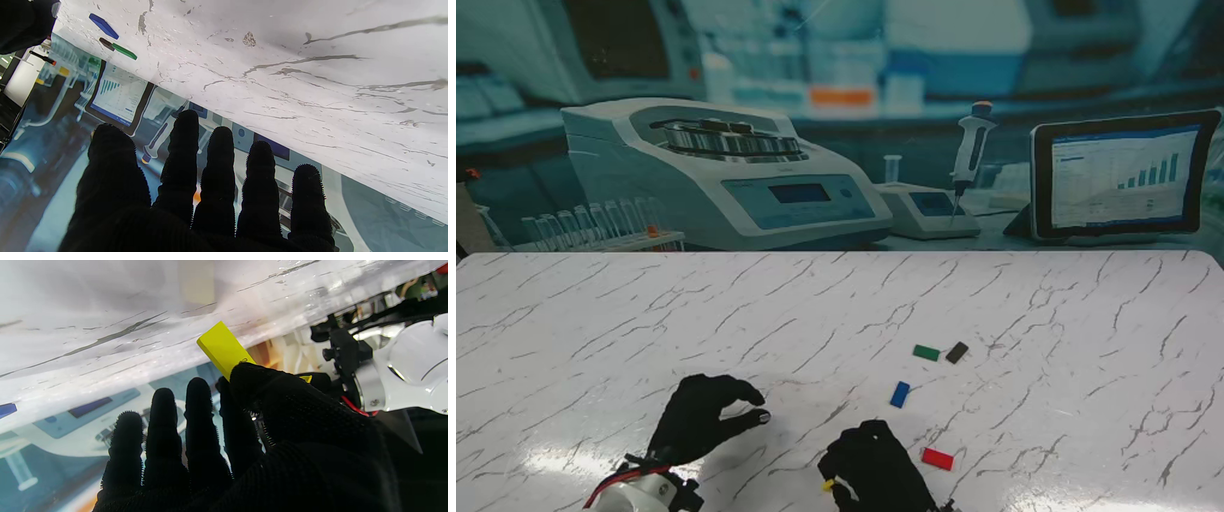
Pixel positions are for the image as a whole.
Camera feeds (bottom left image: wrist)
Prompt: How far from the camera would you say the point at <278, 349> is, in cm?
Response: 157.6 cm

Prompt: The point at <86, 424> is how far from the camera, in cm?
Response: 61.6 cm

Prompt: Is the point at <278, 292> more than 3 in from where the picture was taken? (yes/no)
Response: yes

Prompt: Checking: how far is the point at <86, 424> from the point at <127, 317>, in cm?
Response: 68.2 cm

